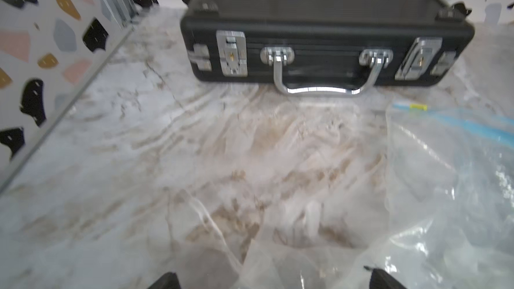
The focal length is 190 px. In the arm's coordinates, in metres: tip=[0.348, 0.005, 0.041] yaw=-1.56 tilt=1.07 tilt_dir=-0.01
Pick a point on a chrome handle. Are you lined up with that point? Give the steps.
Chrome handle: pixel (277, 57)
Spot straight below the gripper: (273, 288)
Error right in the picture ≈ 0.003 m
Error up in the picture ≈ 0.191 m
Picture right, in the arm's axes = (cos(yaw), sin(yaw)) = (cos(-1.56), sin(-1.56)) = (0.011, -1.000)
Picture up, in the arm's axes = (-sin(yaw), cos(yaw)) = (1.000, 0.011)
Move = error right × picture right + error up × picture up = 0.003 × (0.011, -1.000) + 0.191 × (1.000, 0.011) = (0.191, -0.001) m
Goal = tip + move = (0.348, 0.005) + (0.191, -0.001) = (0.539, 0.004) m
Length of the move = √(0.191² + (-0.001)²) = 0.191 m
Lined up (within 0.02 m)? 0.191 ≥ 0.02, so no
